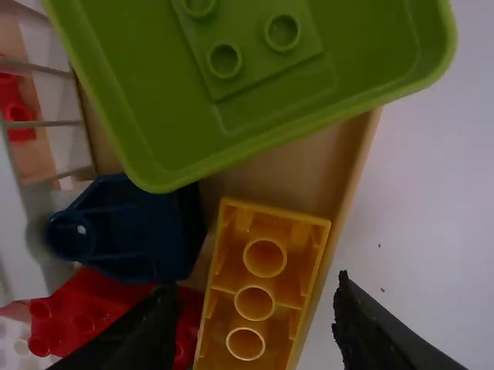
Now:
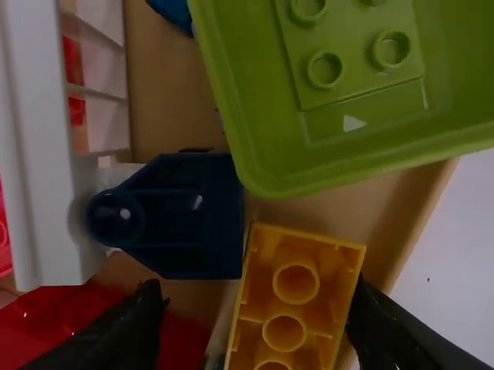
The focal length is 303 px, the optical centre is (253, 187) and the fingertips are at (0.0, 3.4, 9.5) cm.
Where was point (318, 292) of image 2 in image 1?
[286, 266]
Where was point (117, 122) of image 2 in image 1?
[77, 142]
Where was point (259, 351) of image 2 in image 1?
[233, 319]
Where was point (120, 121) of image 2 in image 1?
[79, 140]
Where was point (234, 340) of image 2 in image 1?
[208, 307]
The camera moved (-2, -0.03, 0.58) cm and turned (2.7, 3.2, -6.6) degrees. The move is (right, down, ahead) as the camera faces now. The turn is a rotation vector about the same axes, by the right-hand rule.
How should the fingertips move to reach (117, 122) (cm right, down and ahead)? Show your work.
Match in image 1: (77, 142)
Lens distortion: small
Corrected for the turn = (77, 142) rotated by (-2.7, -3.2, 6.6) degrees = (61, 134)
Disparity in x = 61 - 117 = -56 px
Pixels from centre = 61 - 253 = -192 px
Depth = (focal length × move right - pixels from centre × move ahead) / disparity = (303 × (-2) - (-192) × 0.58) / (-56) = (-606 - (-111.36)) / (-56) = -494.64 / (-56) = 8.8 cm
Right of the camera = (x - centre x) × depth / focal length = (117 - 253) × 8.8 / 303 = -3.9 cm
Down from the camera = (y - centre y) × depth / focal length = (122 - 187) × 8.8 / 303 = -1.9 cm
From the fingertips = (right, down, depth) - fingertips = (-3.9, -1.9, 8.8) - (0.0, 3.4, 9.5) = (-3.9, -5.3, -0.7) cm
Between the fingers? no
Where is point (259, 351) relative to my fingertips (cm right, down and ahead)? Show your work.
Match in image 1: (233, 319)
Lens distortion: small
Corrected for the turn = (233, 319) rotated by (-2.7, -3.2, 6.6) degrees = (199, 333)
Disparity in x = 199 - 259 = -60 px
Pixels from centre = 199 - 253 = -54 px
Depth = (focal length × move right - pixels from centre × move ahead) / disparity = (303 × (-2) - (-54) × 0.58) / (-60) = (-606 - (-31.32)) / (-60) = -574.68 / (-60) = 9.6 cm
Right of the camera = (x - centre x) × depth / focal length = (259 - 253) × 9.6 / 303 = 0.2 cm
Down from the camera = (y - centre y) × depth / focal length = (351 - 187) × 9.6 / 303 = 5.2 cm
From the fingertips = (right, down, depth) - fingertips = (0.2, 5.2, 9.6) - (0.0, 3.4, 9.5) = (0.2, 1.8, 0.1) cm
Between the fingers? maybe
